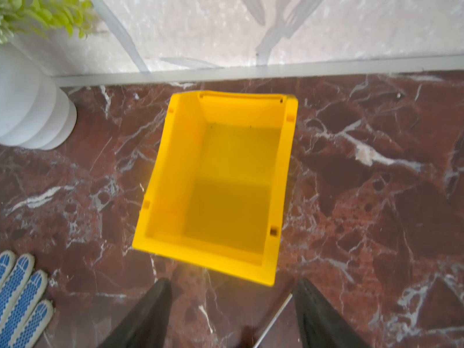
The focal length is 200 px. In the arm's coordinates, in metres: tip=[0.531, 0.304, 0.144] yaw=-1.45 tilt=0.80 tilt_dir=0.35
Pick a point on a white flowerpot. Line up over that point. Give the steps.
White flowerpot: at (16, 110)
Where the gripper would land: (245, 270)
Gap right in the image ≈ -0.274 m
Gap up in the image ≈ 0.162 m
Image right, in the arm's axes = (cos(yaw), sin(yaw)) = (cos(-1.45), sin(-1.45)) = (0.121, -0.993)
Image up, in the arm's axes = (-sin(yaw), cos(yaw)) = (0.993, 0.121)
Move = gap right * image right + gap up * image up = -0.274 * (0.121, -0.993) + 0.162 * (0.993, 0.121) = (0.128, 0.292) m
Target = tip + move = (0.531, 0.304) + (0.128, 0.292) = (0.659, 0.596) m
Distance to move = sqrt(0.128^2 + 0.292^2) = 0.319 m
Lined up before the move (within 0.02 m)? 0.319 >= 0.02, so no
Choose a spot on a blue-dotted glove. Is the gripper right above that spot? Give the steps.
Blue-dotted glove: at (8, 322)
Where the gripper would land: (245, 270)
Gap right in the image ≈ -0.316 m
Gap up in the image ≈ -0.071 m
Image right, in the arm's axes = (cos(yaw), sin(yaw)) = (cos(-1.45), sin(-1.45)) = (0.121, -0.993)
Image up, in the arm's axes = (-sin(yaw), cos(yaw)) = (0.993, 0.121)
Move = gap right * image right + gap up * image up = -0.316 * (0.121, -0.993) + (-0.071) * (0.993, 0.121) = (-0.109, 0.305) m
Target = tip + move = (0.531, 0.304) + (-0.109, 0.305) = (0.422, 0.609) m
Distance to move = sqrt((-0.109)^2 + 0.305^2) = 0.324 m
Lined up (within 0.02 m)? 0.324 >= 0.02, so no
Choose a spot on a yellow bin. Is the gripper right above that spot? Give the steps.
Yellow bin: at (209, 222)
Where the gripper would land: (245, 270)
Gap right in the image ≈ -0.053 m
Gap up in the image ≈ 0.040 m
Image right, in the arm's axes = (cos(yaw), sin(yaw)) = (cos(-1.45), sin(-1.45)) = (0.121, -0.993)
Image up, in the arm's axes = (-sin(yaw), cos(yaw)) = (0.993, 0.121)
Move = gap right * image right + gap up * image up = -0.053 * (0.121, -0.993) + 0.040 * (0.993, 0.121) = (0.033, 0.057) m
Target = tip + move = (0.531, 0.304) + (0.033, 0.057) = (0.564, 0.361) m
Distance to move = sqrt(0.033^2 + 0.057^2) = 0.066 m
Lined up (within 0.02 m)? 0.066 >= 0.02, so no
